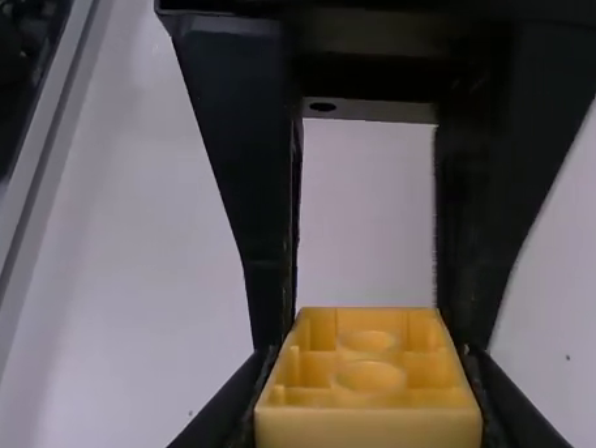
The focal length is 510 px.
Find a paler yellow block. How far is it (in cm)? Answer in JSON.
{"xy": [367, 401], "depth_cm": 7.8}
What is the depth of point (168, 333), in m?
0.302
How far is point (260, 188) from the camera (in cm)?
9.5
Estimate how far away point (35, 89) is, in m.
0.364
